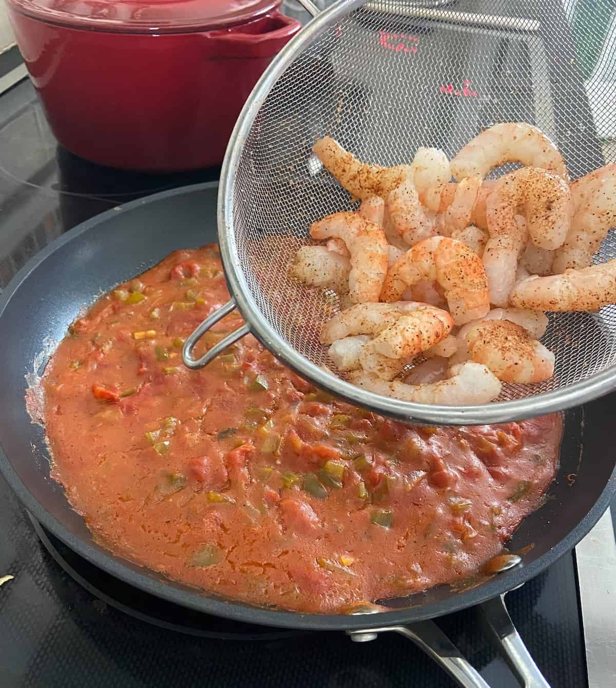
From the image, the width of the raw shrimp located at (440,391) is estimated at 0.017 metres.
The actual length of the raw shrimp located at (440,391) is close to 0.070 metres.
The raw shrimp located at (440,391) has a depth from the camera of 0.483 metres.
